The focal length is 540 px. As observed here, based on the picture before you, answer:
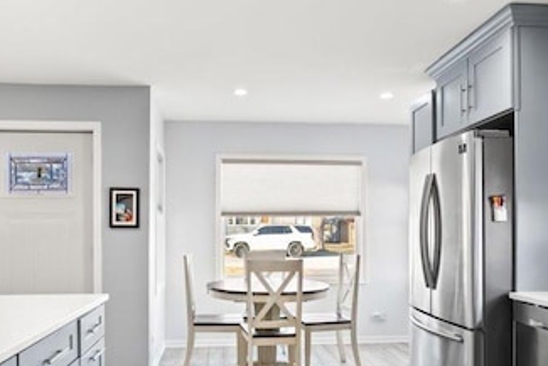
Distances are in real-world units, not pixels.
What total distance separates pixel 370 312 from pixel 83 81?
3755 millimetres

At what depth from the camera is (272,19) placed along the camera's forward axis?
3181mm

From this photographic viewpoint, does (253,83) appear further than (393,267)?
No

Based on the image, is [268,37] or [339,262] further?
[339,262]

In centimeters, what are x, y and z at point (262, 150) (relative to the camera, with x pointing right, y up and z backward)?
(-13, 34, -592)

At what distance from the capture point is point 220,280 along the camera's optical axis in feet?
17.0

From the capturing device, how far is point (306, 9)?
120 inches

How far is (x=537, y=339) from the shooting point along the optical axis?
2655 millimetres

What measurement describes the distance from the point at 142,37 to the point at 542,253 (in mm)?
2669

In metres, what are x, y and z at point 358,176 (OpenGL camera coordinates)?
(0.94, 0.07, -6.07)

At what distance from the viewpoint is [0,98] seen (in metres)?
4.46

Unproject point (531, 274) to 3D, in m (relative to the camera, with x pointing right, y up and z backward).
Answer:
(1.38, -0.49, -2.89)

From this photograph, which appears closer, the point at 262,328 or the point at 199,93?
the point at 262,328

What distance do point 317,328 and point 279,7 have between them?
2491mm

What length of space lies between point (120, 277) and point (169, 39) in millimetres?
2014

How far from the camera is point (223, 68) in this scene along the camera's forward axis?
13.4 ft

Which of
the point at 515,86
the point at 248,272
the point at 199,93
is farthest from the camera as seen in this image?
the point at 199,93

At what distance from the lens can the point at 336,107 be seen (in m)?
5.30

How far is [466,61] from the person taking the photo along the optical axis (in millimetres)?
3512

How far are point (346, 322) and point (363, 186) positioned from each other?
1984mm

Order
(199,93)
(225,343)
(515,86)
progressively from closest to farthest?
(515,86), (199,93), (225,343)

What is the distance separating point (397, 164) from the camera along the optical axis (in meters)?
6.10

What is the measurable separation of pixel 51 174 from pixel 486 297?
11.5 feet
